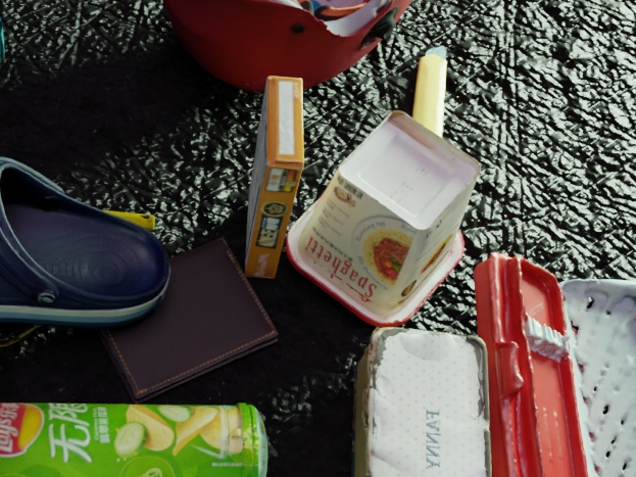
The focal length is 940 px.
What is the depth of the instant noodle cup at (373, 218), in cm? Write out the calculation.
Edges: (452, 144), (334, 296)
Real span ≈ 14.2 cm
Span in pixels = √((452 - 334)² + (296 - 144)²) = 192 px
Depth = focal length · real span / span in pixels = 940 · 14.2 / 192 = 69.5 cm
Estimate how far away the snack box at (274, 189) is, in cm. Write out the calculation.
Edges: (291, 77), (261, 278)
Real span ≈ 14.8 cm
Span in pixels = √((291 - 261)² + (278 - 77)²) = 203 px
Depth = focal length · real span / span in pixels = 940 · 14.8 / 203 = 68.5 cm
